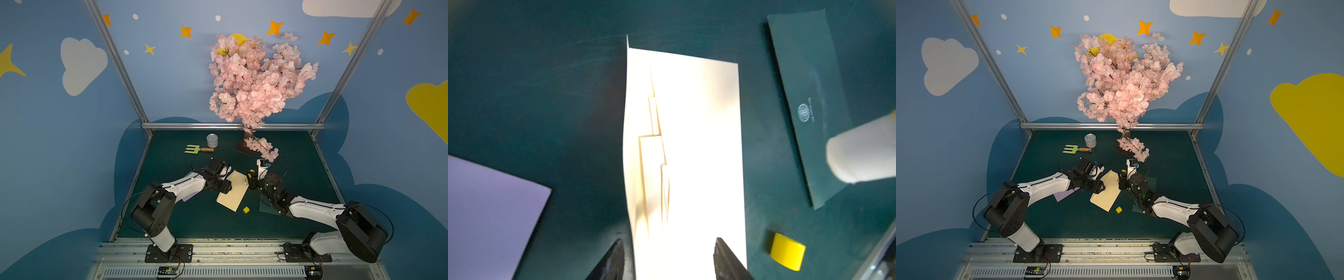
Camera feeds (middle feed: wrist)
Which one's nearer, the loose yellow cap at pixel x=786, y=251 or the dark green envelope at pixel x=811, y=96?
The loose yellow cap.
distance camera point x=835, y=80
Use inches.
8 in.
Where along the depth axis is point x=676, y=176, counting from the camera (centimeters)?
14 cm.
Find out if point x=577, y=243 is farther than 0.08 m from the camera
Yep.
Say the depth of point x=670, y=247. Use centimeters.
14 cm.
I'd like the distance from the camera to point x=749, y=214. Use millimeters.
167 mm.
